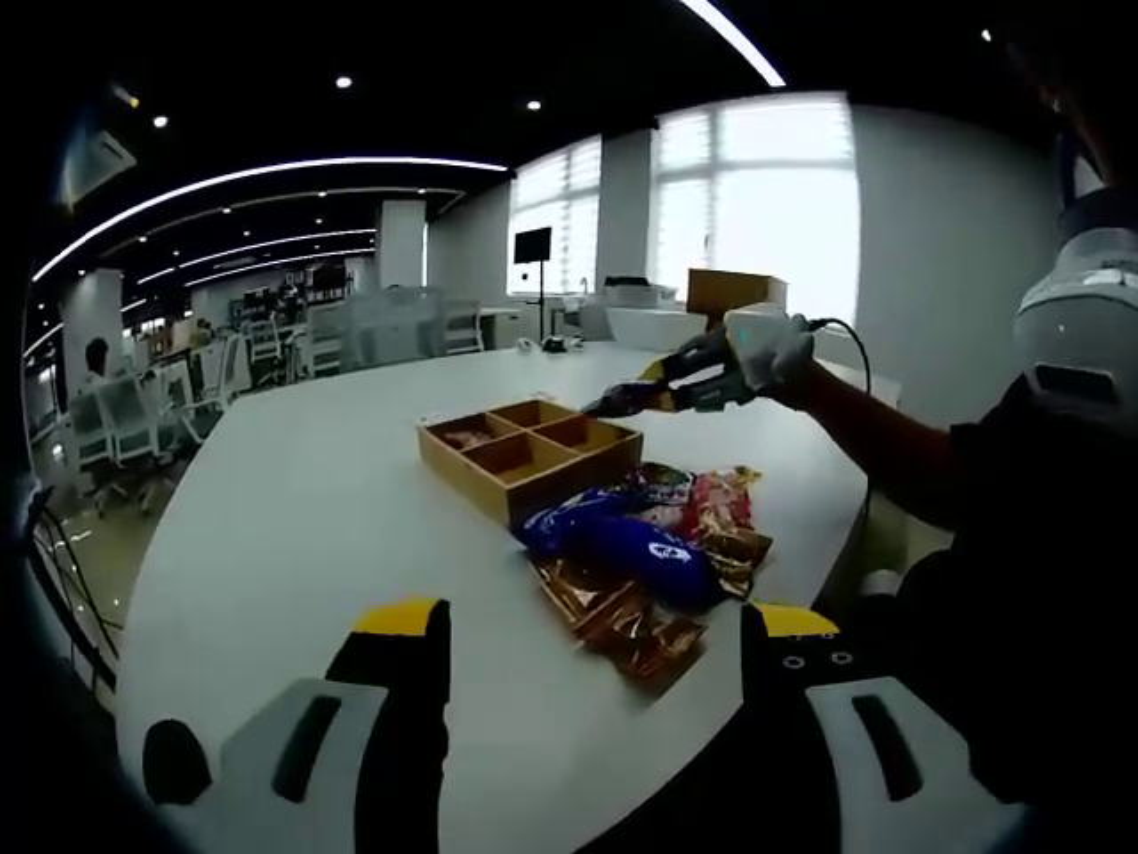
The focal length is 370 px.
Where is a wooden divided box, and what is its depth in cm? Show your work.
Pixel: (520, 458)
Edges: (447, 481), (641, 435)
Size in the image = sqrt((641 - 447)^2 + (481 - 435)^2) = 199 px
Actual size: about 23.1 cm
Depth = focal length * actual size / size in the image = 370 * 23.1 / 199 = 42.9 cm
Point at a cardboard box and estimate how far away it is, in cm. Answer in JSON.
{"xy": [717, 292], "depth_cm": 176.0}
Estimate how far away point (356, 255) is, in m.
5.125
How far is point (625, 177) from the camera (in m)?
2.778
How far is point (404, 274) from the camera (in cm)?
470.7
